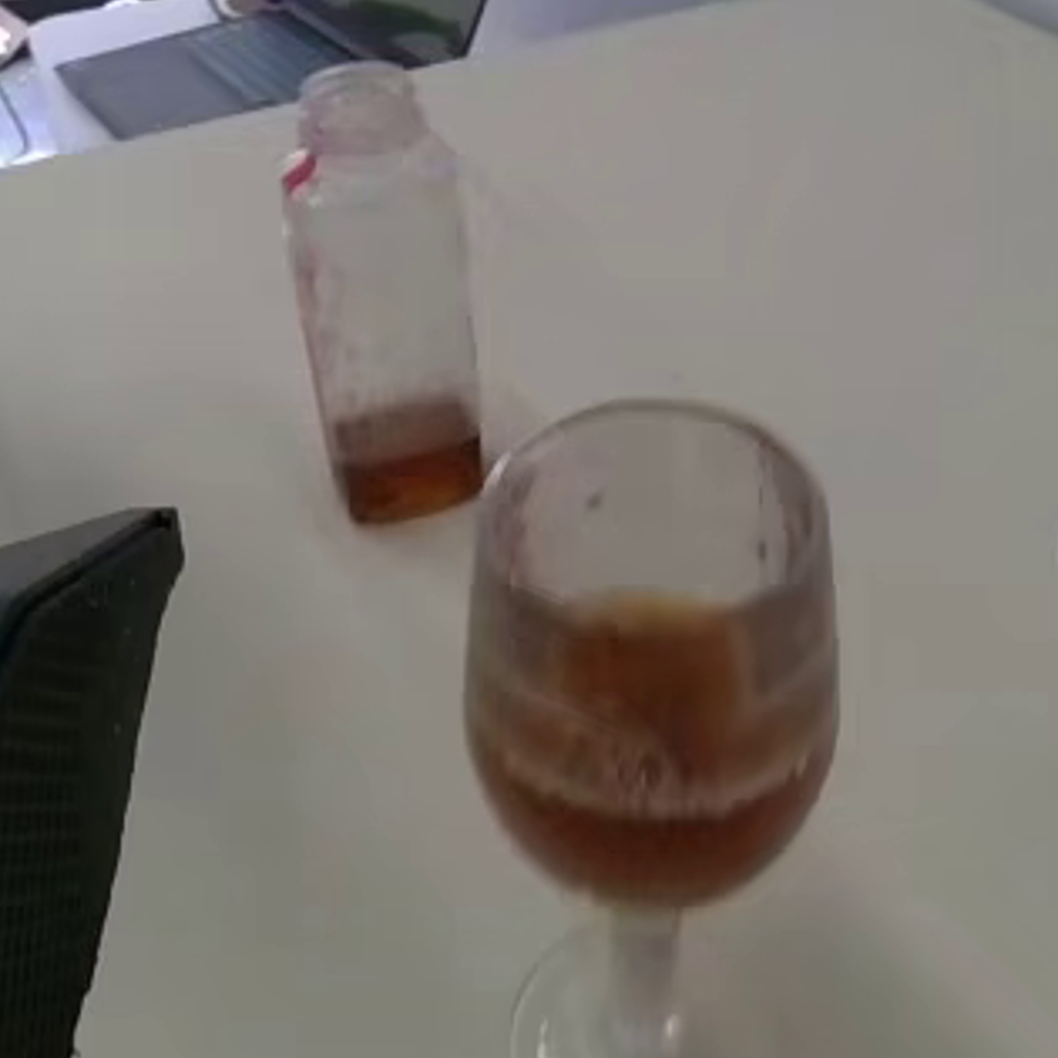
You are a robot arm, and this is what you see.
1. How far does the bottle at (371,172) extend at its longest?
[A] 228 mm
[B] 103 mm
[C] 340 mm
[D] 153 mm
[D]
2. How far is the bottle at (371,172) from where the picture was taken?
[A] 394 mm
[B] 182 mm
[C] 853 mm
[A]
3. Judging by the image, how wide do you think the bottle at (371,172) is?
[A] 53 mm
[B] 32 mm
[A]
